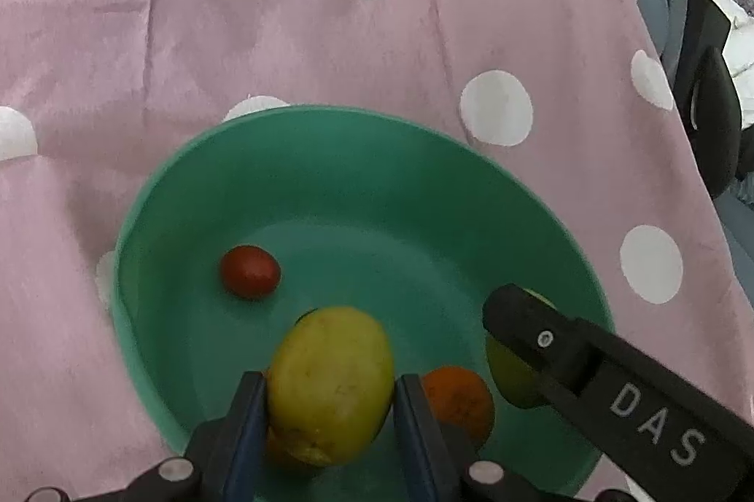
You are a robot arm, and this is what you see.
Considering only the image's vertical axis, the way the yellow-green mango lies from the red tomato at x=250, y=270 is down.
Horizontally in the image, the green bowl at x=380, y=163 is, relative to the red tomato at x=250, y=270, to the right.
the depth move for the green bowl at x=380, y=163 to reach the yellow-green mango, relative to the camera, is closer
